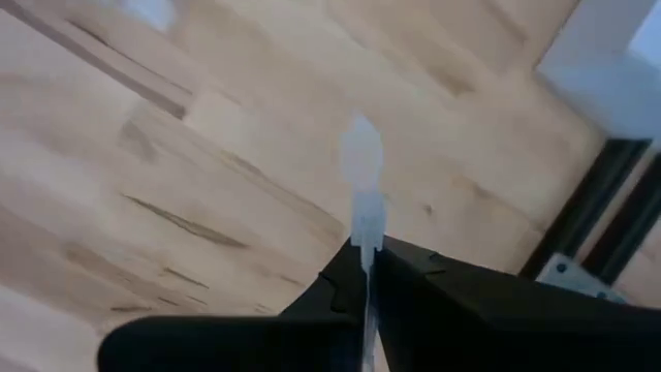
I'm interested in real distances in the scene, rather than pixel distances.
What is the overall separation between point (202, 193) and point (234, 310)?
0.099 meters

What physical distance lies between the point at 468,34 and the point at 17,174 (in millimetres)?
359

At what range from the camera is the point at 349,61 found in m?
0.261

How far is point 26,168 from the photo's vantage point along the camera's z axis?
23.9cm

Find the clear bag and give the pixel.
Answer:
[364,224]

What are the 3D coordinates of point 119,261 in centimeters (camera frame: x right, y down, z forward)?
(-16.4, 5.7, 25.6)

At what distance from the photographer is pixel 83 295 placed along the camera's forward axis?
0.838 ft

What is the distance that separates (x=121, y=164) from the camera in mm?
247

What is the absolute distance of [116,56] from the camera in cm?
23.7

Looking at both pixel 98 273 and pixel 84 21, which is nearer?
pixel 84 21

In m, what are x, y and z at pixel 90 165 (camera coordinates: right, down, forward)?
(-0.178, -0.017, 0.244)

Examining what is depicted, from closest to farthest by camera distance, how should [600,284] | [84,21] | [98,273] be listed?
1. [84,21]
2. [98,273]
3. [600,284]

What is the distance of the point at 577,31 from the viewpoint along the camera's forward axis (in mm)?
262

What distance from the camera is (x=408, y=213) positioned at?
0.931 ft

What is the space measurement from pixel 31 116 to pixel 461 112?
0.324 metres

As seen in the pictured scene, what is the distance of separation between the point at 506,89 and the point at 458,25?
68 millimetres

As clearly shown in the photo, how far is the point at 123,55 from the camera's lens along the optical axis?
0.780ft
